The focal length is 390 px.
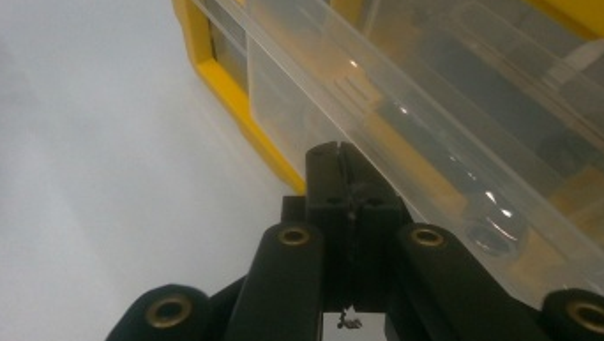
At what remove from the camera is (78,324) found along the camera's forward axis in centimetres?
23.1

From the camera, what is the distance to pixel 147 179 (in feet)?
0.912

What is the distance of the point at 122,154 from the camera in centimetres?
28.6

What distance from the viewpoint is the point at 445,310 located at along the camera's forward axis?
5.8cm

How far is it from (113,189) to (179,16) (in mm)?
133

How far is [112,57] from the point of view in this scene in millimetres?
329

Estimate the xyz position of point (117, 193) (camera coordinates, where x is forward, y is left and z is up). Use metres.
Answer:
(0.271, 0.131, -0.016)

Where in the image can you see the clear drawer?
(385, 76)

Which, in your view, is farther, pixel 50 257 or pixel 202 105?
pixel 202 105

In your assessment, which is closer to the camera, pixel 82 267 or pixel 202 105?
pixel 82 267

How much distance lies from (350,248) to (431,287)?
0.025m

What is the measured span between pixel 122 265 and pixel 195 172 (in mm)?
79

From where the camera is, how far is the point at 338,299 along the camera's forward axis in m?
0.085

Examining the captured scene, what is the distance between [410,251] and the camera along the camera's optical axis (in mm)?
72

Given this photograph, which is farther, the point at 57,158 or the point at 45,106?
the point at 45,106

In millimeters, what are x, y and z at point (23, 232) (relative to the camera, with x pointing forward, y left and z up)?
(253, 184, -41)

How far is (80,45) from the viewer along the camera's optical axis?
334mm

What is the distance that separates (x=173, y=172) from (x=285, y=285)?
239 mm
